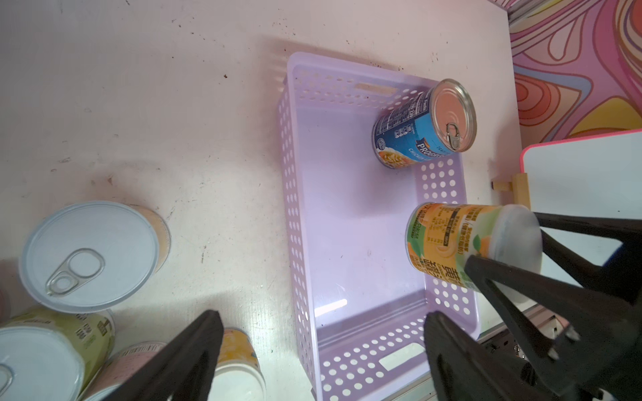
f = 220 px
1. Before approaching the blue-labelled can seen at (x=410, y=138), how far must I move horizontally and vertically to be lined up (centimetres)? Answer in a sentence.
Translate 11.6 centimetres to the right and 1.9 centimetres up.
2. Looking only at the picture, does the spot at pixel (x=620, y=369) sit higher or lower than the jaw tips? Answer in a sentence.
In the picture, the spot at pixel (x=620, y=369) appears lower than the jaw tips.
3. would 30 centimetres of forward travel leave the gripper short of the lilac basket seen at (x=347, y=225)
nope
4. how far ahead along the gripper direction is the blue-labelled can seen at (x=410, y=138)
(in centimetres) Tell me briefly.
The blue-labelled can seen at (x=410, y=138): 23.1 centimetres.
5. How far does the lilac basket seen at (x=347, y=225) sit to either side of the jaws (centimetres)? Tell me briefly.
From here, 3.8 centimetres to the right.
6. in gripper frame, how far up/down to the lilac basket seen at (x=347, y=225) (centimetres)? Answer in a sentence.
The up/down offset of the lilac basket seen at (x=347, y=225) from the tool axis, in the gripper frame, is 9.3 centimetres down.
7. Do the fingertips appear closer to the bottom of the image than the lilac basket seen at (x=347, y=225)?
Yep.
